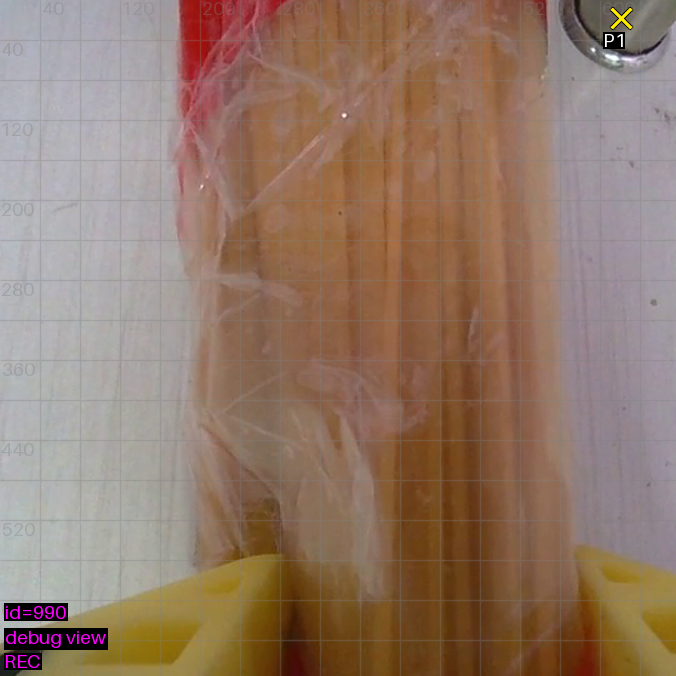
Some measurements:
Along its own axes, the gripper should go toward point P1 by 5.1 cm to the right and 8.6 cm up.
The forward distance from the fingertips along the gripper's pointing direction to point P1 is 9.7 cm.
